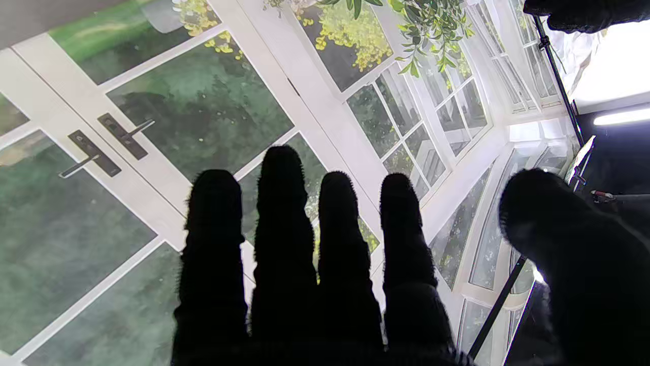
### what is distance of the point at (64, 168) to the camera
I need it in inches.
Approximately 14.6 in

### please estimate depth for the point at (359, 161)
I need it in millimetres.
Approximately 625 mm

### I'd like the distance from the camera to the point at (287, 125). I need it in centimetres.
Approximately 53.2 cm

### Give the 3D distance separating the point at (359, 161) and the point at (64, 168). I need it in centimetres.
Approximately 49.5 cm

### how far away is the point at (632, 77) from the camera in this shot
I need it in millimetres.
Approximately 2063 mm

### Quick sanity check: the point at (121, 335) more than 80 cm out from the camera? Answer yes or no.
No

